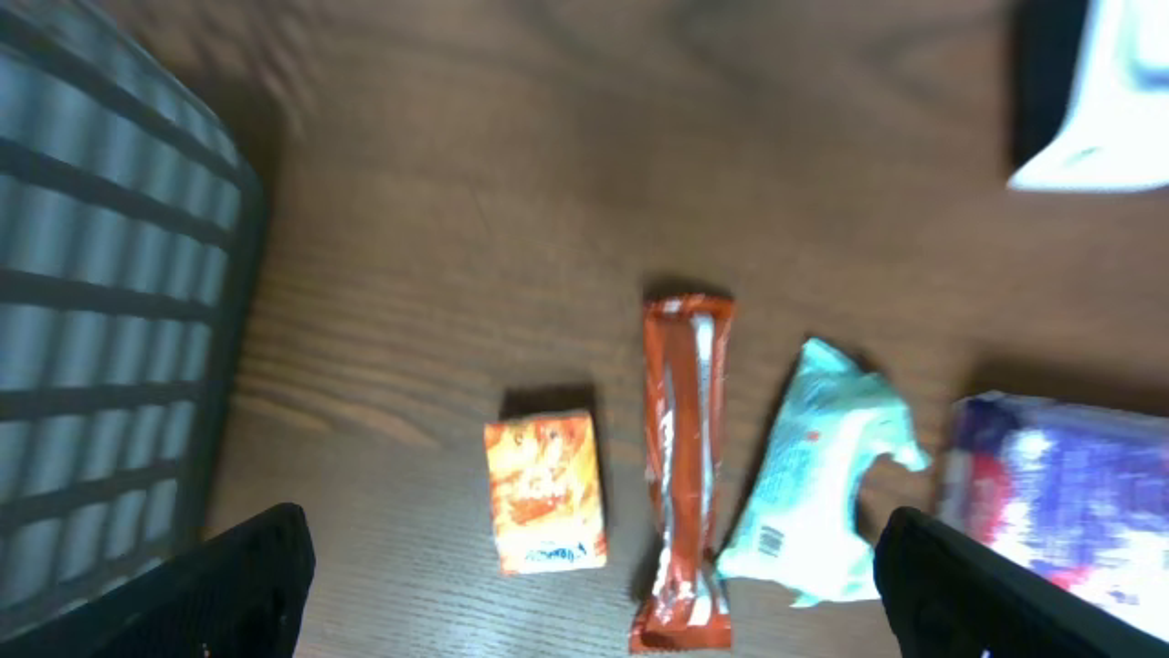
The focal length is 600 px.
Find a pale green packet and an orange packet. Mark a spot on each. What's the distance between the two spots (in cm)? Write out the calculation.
Pale green packet: at (797, 547), depth ≈ 27.2 cm
Orange packet: at (541, 446), depth ≈ 28.4 cm
Offset across the image ≈ 12.7 cm
Depth offset = 28.4 − 27.2 = 1.2 cm
Total distance = √(offset across the image² + depth offset²) = √(12.7² + 1.2²) = 12.8 cm
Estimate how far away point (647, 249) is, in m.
0.321
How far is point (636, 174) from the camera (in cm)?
32.4
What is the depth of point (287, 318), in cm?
32.5
